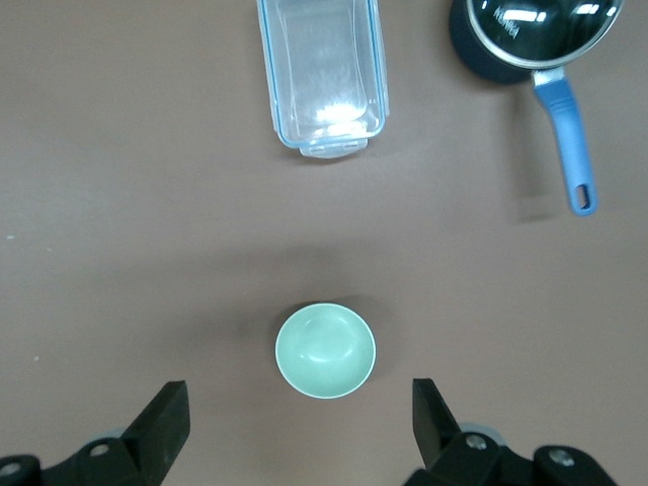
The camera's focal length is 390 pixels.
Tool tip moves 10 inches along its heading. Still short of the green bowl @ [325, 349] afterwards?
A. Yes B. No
A. Yes
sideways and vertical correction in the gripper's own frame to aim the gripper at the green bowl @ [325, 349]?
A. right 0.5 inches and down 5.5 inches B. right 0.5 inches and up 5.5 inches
A. right 0.5 inches and down 5.5 inches
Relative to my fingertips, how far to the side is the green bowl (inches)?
right 0.5 inches
